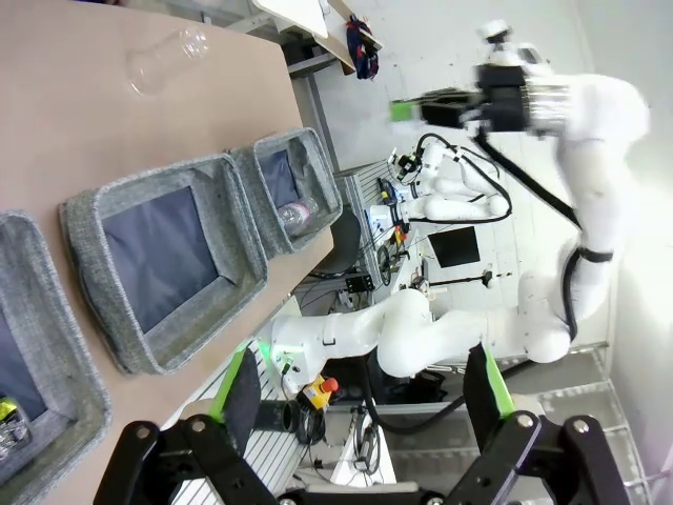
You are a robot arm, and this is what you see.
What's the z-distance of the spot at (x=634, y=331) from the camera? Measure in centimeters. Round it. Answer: Approx. 261 centimeters.
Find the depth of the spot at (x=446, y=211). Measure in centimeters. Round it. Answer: Approx. 188 centimeters.
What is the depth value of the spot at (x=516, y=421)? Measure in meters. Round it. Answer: Approx. 0.09 meters.
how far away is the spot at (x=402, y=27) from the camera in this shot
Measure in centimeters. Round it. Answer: Approx. 301 centimeters.
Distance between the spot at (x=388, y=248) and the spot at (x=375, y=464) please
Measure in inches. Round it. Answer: Approx. 52 inches.
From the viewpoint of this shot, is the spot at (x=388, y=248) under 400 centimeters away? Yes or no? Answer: Yes.
